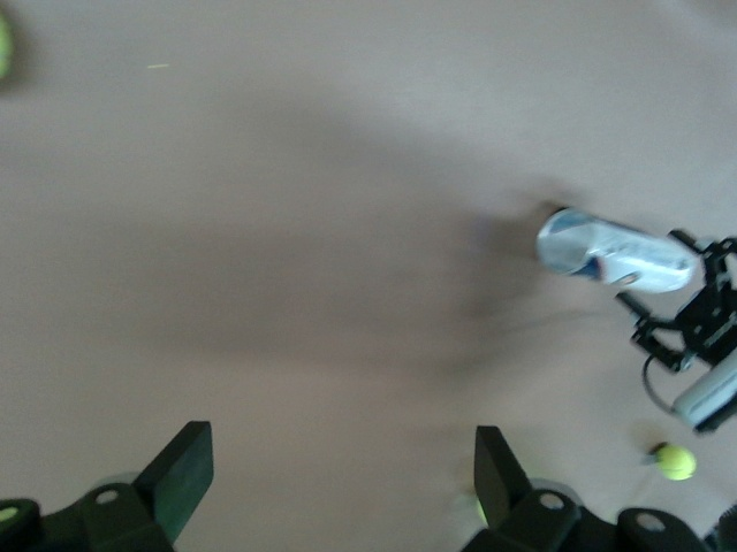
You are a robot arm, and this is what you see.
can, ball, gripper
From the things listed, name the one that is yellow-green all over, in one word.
Ball
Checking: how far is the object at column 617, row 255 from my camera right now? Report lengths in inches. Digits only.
18.9
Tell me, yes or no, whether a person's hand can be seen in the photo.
No, there is no person's hand in view.
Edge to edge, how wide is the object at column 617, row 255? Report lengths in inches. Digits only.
2.6
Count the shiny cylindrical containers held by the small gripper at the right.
There is one shiny cylindrical container.
